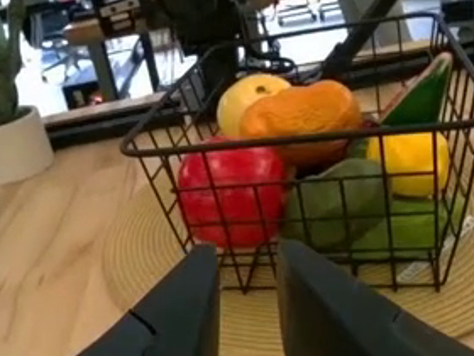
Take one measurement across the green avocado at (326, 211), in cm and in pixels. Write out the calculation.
Physical size ≈ 7.2 cm
Opposite edges: (284, 232), (383, 184)
Size in the image = √((383 - 284)² + (232 - 184)²) = 110 px
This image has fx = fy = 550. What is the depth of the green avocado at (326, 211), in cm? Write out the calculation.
Depth = focal length · physical size / size in the image = 550 · 7.2 / 110 = 36.0 cm
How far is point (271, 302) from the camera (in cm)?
38.0
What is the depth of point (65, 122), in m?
0.832
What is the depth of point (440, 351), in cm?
6.3
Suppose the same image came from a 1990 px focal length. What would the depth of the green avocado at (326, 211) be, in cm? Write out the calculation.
Depth = focal length · physical size / size in the image = 1990 · 7.2 / 110 = 130.3 cm
